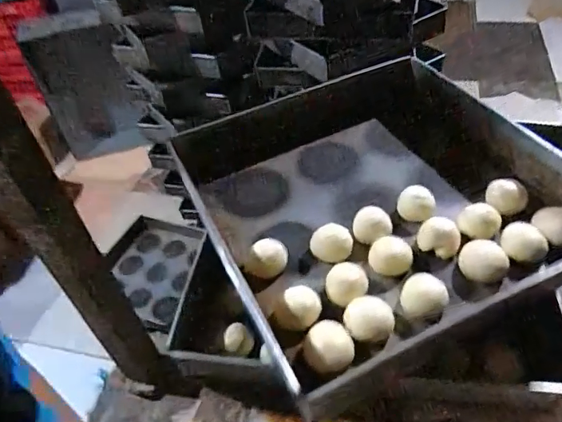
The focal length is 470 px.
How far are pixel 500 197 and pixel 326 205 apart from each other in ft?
0.736

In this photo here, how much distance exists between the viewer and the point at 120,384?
61.38 inches

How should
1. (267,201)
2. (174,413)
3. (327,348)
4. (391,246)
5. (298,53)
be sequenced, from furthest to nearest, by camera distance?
(174,413)
(298,53)
(267,201)
(391,246)
(327,348)

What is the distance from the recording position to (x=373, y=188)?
64.9cm

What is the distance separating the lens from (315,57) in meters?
1.160

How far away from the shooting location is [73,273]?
4.709 ft

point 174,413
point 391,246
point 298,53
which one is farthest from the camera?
point 174,413

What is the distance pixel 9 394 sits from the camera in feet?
1.237

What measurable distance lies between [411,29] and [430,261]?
2.926ft

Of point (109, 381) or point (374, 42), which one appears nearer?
point (374, 42)

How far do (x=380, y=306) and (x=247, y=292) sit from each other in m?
0.138

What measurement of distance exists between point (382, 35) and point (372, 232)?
87.4 centimetres

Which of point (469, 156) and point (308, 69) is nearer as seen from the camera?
point (469, 156)

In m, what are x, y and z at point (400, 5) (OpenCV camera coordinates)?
(0.317, -0.544, 1.218)

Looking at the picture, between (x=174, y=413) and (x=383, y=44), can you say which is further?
(x=174, y=413)

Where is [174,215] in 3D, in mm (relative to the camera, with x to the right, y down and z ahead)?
(-605, 23, 2674)

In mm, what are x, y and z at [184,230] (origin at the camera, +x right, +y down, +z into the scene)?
(-395, 79, 1918)

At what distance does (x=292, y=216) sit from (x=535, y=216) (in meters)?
0.301

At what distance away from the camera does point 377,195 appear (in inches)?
25.43

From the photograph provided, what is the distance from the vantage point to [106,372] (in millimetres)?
1582

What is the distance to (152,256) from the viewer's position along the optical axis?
186.4 cm

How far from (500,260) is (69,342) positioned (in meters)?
1.447

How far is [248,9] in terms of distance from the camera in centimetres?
119.6
